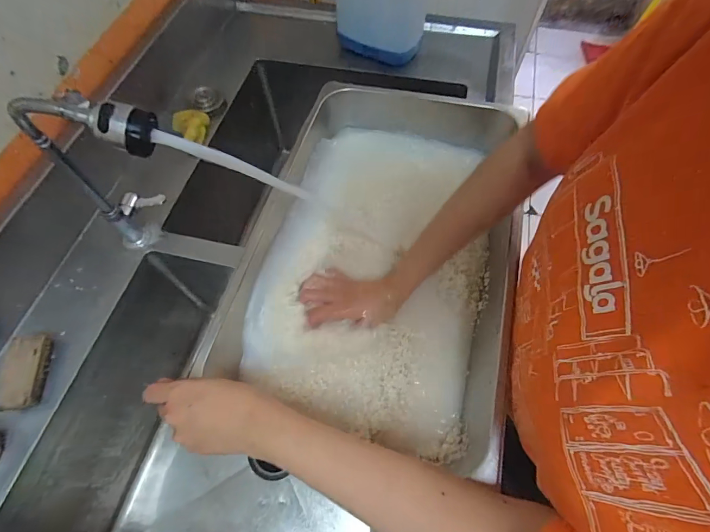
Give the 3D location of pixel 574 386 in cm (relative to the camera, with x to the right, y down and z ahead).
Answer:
(13.8, 7.5, 22.8)

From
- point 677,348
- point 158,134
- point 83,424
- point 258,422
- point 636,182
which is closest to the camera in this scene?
point 677,348

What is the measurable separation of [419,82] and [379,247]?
0.464m

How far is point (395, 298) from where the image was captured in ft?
1.561

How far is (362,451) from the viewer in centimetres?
31.6

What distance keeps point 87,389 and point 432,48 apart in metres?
0.950

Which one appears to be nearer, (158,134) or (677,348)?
(677,348)

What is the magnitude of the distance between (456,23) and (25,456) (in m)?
1.154

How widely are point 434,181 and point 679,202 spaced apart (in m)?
0.423

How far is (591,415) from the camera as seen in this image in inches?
8.33

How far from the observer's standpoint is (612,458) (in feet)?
0.648

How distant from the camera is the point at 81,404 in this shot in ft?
1.811

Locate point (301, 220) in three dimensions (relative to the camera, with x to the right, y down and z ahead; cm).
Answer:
(-7.7, -6.6, 52.6)

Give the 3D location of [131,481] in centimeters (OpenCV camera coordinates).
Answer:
(-43.2, 41.7, 70.2)

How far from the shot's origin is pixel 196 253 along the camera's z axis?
61.1cm

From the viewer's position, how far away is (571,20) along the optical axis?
214.7cm

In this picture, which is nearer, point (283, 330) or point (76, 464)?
point (283, 330)

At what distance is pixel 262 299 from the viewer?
1.562 ft

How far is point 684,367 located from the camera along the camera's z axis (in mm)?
185

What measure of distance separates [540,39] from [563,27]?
0.189 m

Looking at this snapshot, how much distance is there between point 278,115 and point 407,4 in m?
0.550

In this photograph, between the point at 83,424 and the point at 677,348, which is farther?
the point at 83,424

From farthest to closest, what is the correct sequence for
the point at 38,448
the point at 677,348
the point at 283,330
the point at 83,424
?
the point at 83,424 → the point at 38,448 → the point at 283,330 → the point at 677,348
